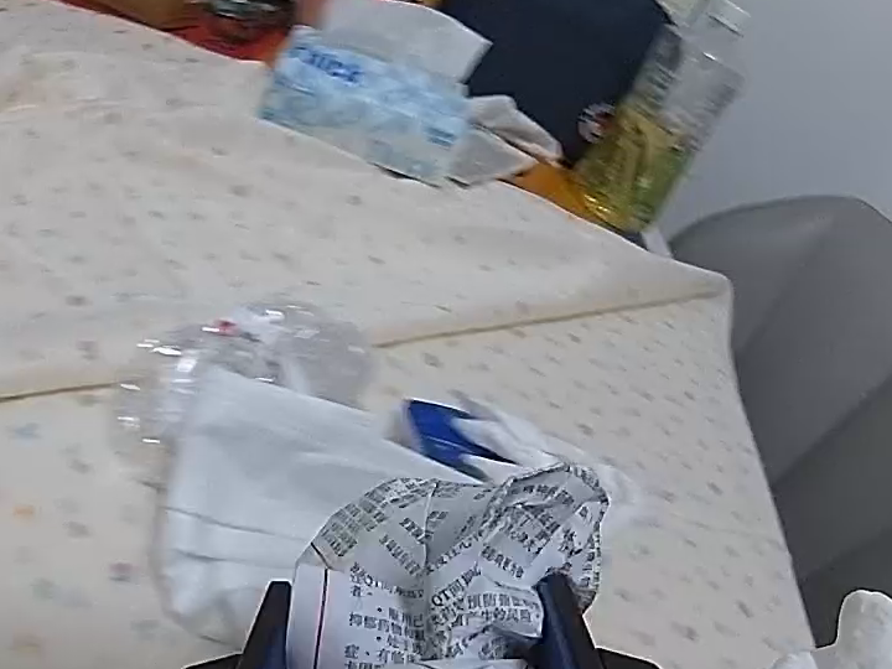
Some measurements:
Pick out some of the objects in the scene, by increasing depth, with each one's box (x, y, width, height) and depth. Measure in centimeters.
- white cloth: [156, 368, 309, 280], 22.0 cm
- clear plastic bag: [114, 301, 258, 185], 27.2 cm
- blue tissue pack: [259, 27, 209, 155], 47.4 cm
- clear plastic bottle: [575, 0, 172, 232], 57.7 cm

